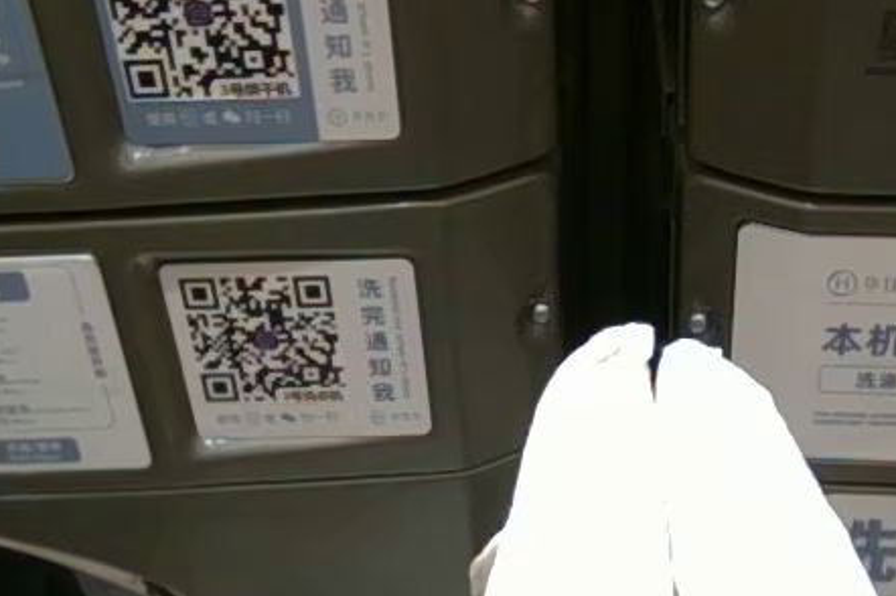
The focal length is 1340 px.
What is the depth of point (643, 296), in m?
0.59
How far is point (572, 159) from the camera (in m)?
0.54
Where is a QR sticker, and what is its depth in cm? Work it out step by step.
Location: (299, 333)
Opposite edges: (180, 353), (420, 348)
Size in pixels = sqrt((420 - 180)^2 + (353 - 348)^2) = 240 px
Real size ≈ 9.9 cm
Depth = focal length * real size / size in pixels = 1340 * 9.9 / 240 = 55.3 cm
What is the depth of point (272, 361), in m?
0.56
